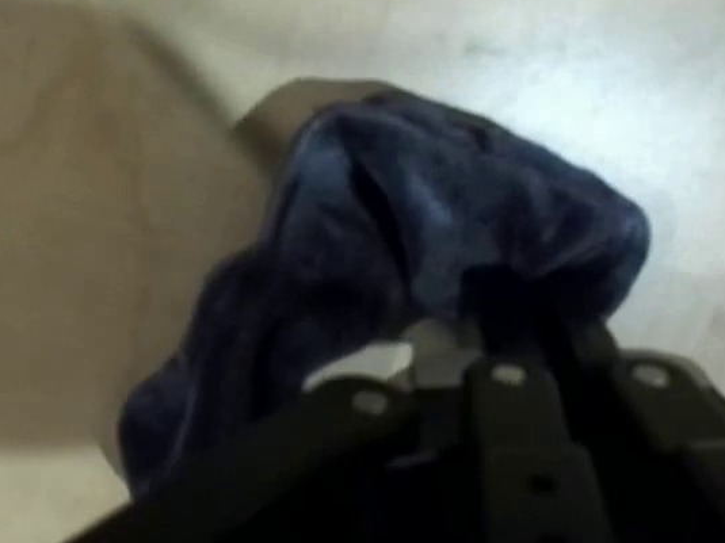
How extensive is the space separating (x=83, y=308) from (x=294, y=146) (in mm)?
49

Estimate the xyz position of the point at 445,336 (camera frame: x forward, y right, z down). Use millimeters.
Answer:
(162, 13, 11)

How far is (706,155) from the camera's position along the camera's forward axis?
0.615 feet

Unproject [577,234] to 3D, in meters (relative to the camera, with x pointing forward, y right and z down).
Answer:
(0.162, 0.035, -0.006)

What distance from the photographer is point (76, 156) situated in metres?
0.168

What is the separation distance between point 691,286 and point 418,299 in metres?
0.063

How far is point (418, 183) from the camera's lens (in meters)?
0.160

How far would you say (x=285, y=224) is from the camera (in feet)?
0.542

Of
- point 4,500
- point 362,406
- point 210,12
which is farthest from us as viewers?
point 4,500

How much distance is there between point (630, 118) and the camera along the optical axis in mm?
183

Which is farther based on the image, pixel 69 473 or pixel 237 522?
pixel 69 473

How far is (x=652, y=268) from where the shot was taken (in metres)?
0.193

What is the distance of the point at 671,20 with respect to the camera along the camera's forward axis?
17.8cm

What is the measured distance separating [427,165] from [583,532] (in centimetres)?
8.0

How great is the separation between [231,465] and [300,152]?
68 mm

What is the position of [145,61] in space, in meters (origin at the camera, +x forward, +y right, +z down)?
(0.165, -0.036, -0.035)

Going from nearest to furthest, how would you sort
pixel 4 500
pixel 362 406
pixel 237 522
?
pixel 237 522
pixel 362 406
pixel 4 500

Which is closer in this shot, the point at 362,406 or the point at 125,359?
the point at 362,406

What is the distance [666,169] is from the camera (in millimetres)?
187

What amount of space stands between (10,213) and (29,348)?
0.025 meters

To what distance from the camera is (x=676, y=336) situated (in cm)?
19.8

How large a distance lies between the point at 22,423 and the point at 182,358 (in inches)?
1.25
